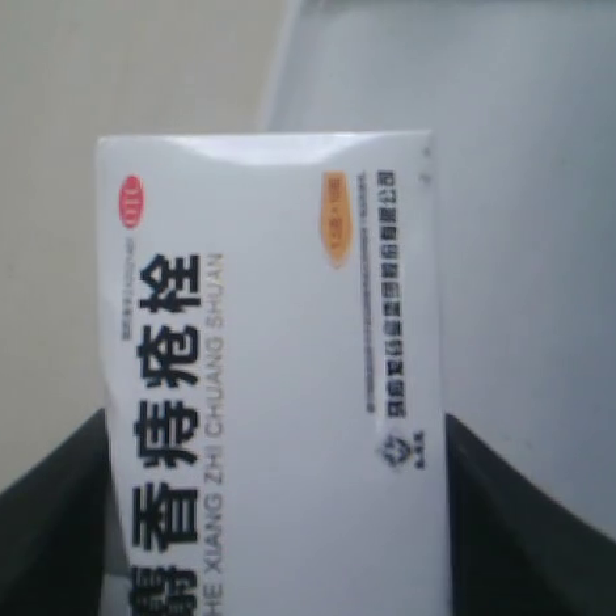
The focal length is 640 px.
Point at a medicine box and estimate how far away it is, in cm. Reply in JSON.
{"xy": [273, 395], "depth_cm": 9.3}
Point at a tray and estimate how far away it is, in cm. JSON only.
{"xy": [568, 262], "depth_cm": 21.2}
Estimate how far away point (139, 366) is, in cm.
9.3
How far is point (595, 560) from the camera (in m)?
0.069
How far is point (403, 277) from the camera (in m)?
0.094
